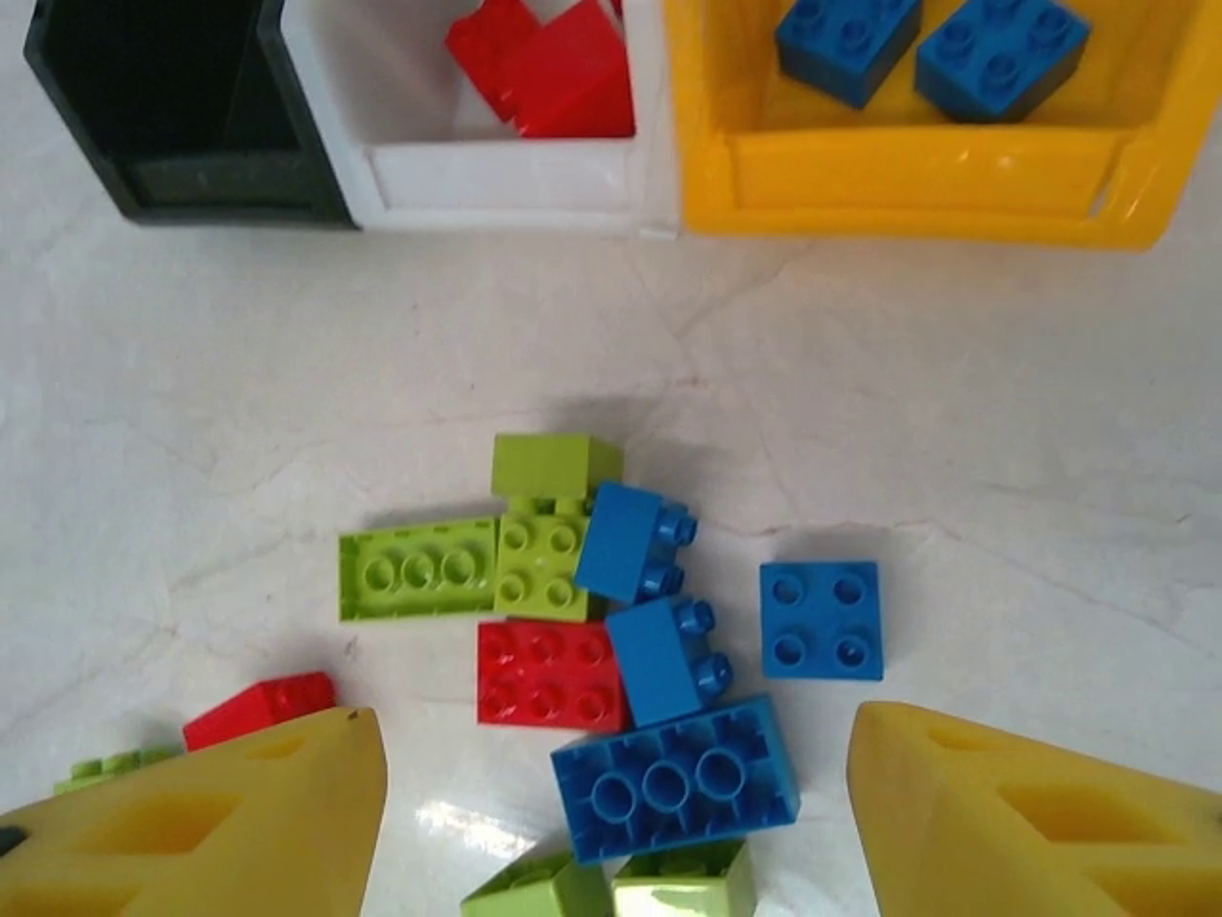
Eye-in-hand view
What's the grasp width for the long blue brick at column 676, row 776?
roughly 3.2 cm
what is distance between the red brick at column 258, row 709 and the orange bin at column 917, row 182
roughly 25.6 cm
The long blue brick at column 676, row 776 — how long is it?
roughly 6.6 cm
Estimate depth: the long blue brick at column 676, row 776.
roughly 21.1 cm
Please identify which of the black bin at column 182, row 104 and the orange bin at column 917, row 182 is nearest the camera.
the orange bin
